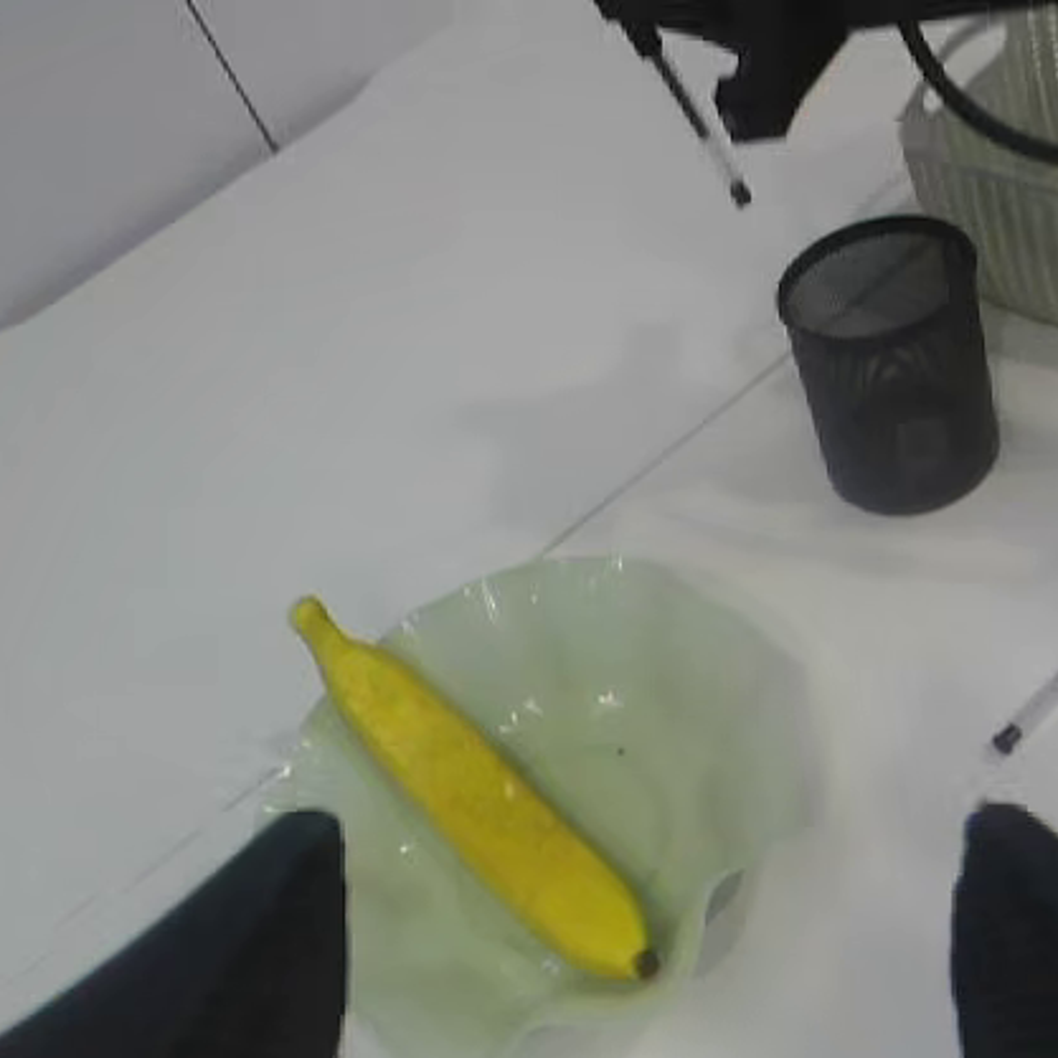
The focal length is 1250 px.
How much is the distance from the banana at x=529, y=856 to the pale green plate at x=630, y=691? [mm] Approximately 95 mm
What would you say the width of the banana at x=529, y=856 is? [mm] Approximately 37 mm
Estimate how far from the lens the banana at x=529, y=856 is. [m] Approximately 0.475 m
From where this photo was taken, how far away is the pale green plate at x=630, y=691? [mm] Approximately 541 mm
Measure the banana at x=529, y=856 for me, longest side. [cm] Approximately 19.6 cm
